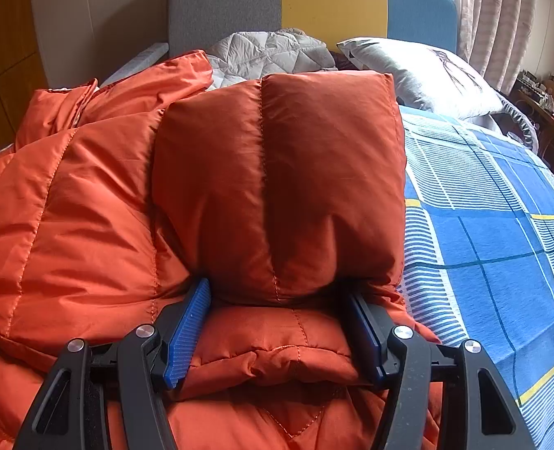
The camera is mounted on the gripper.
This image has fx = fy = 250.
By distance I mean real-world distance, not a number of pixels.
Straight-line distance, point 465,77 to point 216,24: 0.76 m.
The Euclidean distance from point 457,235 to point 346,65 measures 0.65 m.
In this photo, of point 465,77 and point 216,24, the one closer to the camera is point 465,77.
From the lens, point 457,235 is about 0.14 m away.
